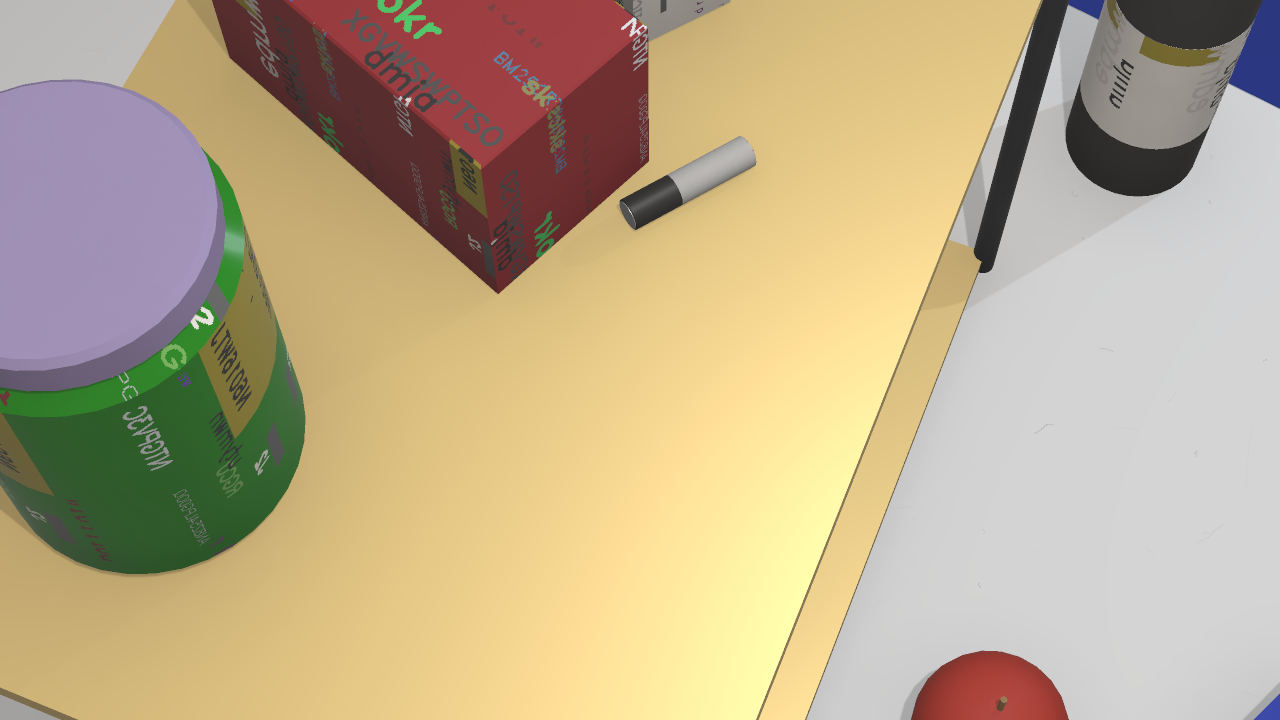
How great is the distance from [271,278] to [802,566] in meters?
0.185

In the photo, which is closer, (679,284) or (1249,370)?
(679,284)

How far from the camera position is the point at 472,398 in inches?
25.39

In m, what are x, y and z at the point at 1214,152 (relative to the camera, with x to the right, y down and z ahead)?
(0.261, -0.094, 0.987)

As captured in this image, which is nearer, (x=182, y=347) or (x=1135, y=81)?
(x=182, y=347)

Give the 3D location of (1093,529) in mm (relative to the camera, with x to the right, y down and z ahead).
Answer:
(189, 71, 905)

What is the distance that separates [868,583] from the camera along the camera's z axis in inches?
35.24

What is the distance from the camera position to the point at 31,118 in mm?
535

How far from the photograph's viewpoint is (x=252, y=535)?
62.6cm

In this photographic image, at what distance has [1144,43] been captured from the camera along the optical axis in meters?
0.881

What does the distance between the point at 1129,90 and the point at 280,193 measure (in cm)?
39.9

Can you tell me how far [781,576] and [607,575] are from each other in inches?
1.95

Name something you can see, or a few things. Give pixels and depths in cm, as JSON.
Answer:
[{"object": "jar", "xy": [133, 337], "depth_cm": 50.9}]

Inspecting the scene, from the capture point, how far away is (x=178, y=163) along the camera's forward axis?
529mm

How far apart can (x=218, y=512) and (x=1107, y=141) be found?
495 mm

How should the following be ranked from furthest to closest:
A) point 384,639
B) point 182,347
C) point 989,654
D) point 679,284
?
point 989,654
point 679,284
point 384,639
point 182,347

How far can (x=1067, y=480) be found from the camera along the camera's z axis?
0.915 m

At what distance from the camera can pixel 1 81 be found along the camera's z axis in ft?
3.309
